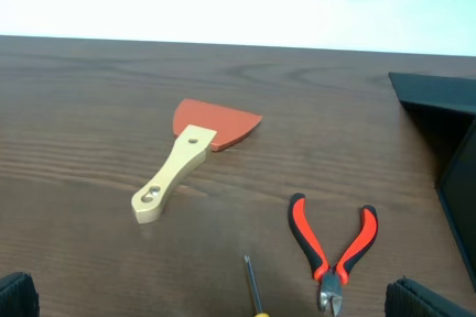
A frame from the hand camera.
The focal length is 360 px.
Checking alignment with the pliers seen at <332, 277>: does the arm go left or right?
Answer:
I'm going with right.
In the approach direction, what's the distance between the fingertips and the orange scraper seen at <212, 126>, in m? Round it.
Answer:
Still 0.30 meters.
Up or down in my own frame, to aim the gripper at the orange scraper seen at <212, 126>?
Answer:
Move down.
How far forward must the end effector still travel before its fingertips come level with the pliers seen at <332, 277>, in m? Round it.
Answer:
0.12 meters or so.
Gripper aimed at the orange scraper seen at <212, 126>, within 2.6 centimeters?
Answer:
Nope.
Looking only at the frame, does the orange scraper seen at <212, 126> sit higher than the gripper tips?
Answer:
Yep.
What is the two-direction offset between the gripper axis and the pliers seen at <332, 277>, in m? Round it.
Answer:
Move 0.09 meters to the right and 0.11 meters down.
